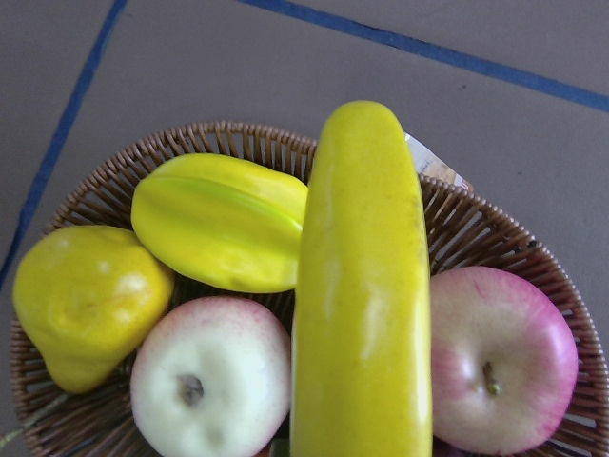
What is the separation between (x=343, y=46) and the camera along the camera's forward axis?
0.297m

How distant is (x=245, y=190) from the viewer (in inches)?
8.49

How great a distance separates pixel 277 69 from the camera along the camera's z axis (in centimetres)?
29.8

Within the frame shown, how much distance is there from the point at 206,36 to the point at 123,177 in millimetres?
120

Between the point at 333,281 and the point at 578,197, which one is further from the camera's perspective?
the point at 578,197

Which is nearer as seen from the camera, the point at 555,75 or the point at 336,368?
the point at 336,368

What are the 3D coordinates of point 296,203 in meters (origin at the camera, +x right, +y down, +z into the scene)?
(-0.005, -0.012, 0.221)

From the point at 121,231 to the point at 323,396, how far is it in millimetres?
171

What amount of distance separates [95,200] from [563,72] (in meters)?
0.301

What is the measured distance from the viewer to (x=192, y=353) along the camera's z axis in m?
0.198

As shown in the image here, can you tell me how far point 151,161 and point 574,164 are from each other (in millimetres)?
257

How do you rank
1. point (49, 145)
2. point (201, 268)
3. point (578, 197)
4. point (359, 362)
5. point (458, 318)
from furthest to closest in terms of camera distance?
1. point (49, 145)
2. point (578, 197)
3. point (201, 268)
4. point (458, 318)
5. point (359, 362)

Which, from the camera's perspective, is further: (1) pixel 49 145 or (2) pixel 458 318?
(1) pixel 49 145

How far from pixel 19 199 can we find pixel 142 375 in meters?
0.178

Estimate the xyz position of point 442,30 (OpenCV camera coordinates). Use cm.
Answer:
(9.1, -13.1, 29.3)

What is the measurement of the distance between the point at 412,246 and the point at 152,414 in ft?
0.523

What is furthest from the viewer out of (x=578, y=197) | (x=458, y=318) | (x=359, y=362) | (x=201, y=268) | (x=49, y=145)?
(x=49, y=145)

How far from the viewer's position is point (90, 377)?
0.741 ft

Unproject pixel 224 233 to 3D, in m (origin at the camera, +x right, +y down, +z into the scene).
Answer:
(-0.040, 0.003, 0.214)

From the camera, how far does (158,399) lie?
0.654 feet

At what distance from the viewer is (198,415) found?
0.196 metres

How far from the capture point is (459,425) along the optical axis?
183 millimetres

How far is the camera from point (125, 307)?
0.205 meters
